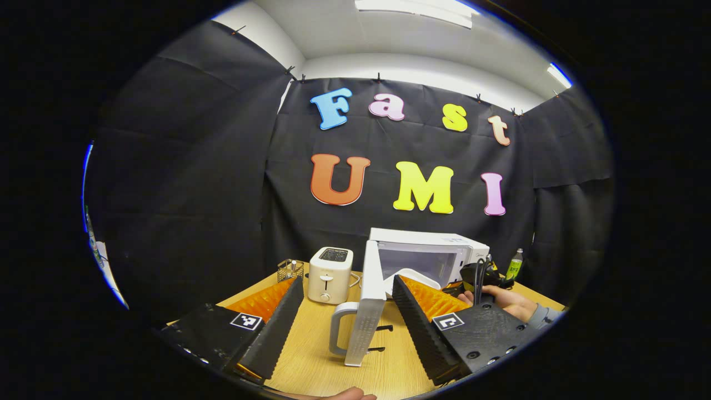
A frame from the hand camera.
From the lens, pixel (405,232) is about 68 centimeters away.
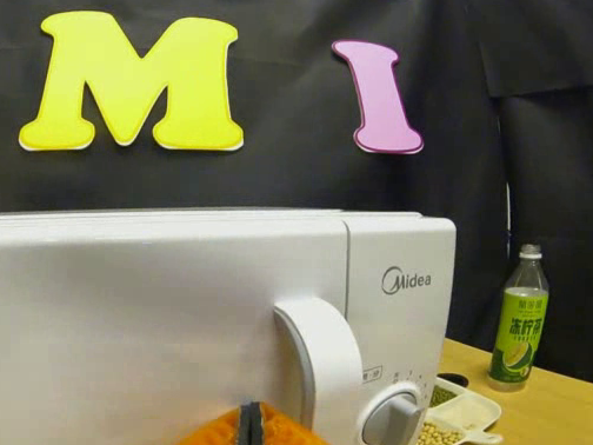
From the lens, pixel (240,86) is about 57 centimeters away.
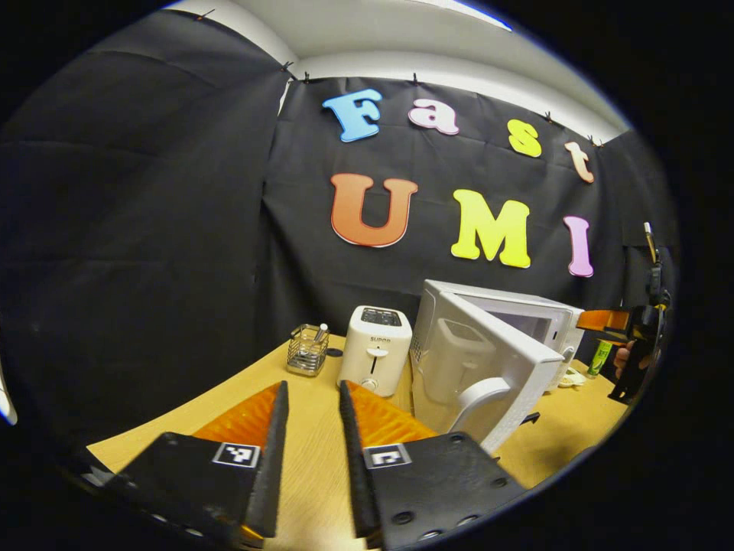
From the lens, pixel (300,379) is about 41 centimeters away.
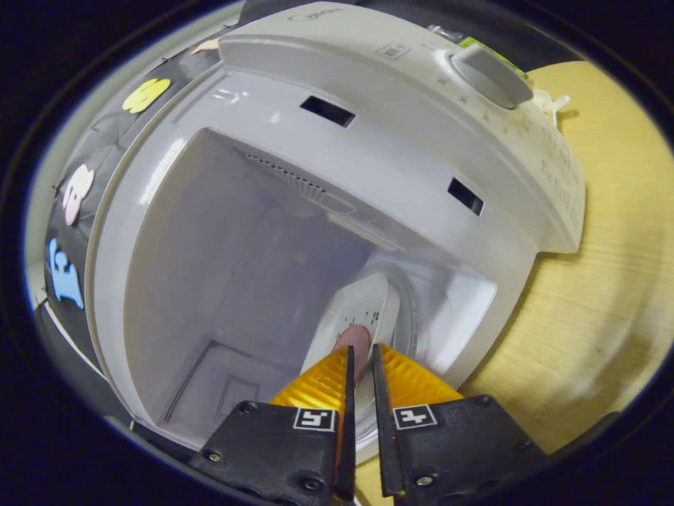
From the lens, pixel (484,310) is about 11 centimeters away.
